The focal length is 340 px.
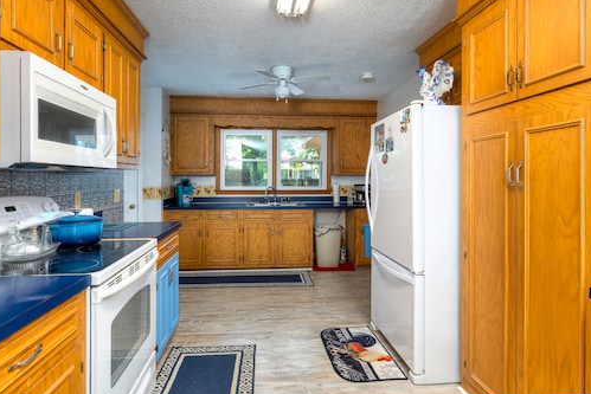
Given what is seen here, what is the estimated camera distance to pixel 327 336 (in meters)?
2.66

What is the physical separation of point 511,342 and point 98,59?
8.86 ft

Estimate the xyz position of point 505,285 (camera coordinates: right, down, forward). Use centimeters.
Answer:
(101, 42, 164)

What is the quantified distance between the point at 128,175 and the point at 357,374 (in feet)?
11.1

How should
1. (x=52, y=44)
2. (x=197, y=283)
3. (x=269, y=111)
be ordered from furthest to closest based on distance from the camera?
(x=269, y=111) > (x=197, y=283) > (x=52, y=44)

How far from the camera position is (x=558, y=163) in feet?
4.39

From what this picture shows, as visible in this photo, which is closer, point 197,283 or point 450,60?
point 450,60

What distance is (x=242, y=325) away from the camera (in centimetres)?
287

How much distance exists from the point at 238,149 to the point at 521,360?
4.19 meters

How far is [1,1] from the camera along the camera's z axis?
48.2 inches

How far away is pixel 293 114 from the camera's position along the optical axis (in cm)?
479

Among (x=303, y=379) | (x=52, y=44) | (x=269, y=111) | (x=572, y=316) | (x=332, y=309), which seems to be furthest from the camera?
(x=269, y=111)

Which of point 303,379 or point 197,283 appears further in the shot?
point 197,283

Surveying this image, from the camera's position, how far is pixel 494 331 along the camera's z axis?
174 cm

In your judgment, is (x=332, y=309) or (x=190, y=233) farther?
(x=190, y=233)

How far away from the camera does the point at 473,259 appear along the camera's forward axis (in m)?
1.89

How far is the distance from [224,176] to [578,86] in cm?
431

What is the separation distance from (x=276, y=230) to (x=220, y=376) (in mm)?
2479

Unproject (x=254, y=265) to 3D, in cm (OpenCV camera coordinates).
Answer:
(-56, 91, 452)

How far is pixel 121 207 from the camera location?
10.1ft

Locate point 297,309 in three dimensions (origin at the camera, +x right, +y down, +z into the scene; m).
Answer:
(0.02, 1.07, 3.25)

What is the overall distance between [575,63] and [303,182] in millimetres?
4030

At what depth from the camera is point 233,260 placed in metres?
4.48
